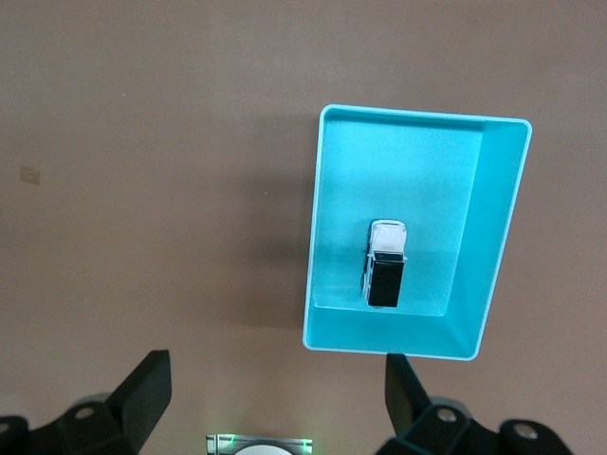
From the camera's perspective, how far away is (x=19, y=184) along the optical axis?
0.54 metres

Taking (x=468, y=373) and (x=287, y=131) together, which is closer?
(x=287, y=131)

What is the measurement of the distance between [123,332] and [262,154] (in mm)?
383

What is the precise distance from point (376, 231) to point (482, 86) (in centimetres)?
24.1

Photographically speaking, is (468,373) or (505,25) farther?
(468,373)

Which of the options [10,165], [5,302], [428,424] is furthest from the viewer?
[5,302]

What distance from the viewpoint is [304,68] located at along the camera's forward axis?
48.8cm

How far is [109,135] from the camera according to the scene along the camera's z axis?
51.9 cm

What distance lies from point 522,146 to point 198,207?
43.3 centimetres

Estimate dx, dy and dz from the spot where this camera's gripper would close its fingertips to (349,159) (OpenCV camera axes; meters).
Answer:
(0.073, -0.159, 0.360)

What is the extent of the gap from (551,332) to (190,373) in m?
0.61

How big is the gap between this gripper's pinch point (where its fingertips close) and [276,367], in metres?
0.50

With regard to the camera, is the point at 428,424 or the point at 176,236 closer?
the point at 428,424

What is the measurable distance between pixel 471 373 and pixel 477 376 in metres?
0.01

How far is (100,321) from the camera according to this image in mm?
610

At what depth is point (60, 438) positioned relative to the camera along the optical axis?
0.320 feet

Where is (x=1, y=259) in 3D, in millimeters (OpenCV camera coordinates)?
(-486, 48, 580)

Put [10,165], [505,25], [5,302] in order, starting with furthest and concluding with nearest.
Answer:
[5,302]
[10,165]
[505,25]

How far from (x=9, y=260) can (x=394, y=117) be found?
627 mm

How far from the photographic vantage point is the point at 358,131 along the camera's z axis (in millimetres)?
512

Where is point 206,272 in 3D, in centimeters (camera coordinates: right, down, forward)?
(-15.7, 6.8, 57.9)

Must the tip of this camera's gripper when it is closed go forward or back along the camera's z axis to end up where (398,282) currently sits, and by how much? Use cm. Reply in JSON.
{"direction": "forward", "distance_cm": 35.7}

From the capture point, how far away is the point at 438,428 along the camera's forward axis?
0.10 m

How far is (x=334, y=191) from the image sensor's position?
538 mm

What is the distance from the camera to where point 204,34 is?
47.9 cm

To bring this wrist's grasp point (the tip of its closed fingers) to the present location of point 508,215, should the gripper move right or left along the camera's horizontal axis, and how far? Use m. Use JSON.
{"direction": "right", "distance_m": 0.256}

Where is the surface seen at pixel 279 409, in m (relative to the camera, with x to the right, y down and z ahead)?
(-0.047, 0.325, 0.656)
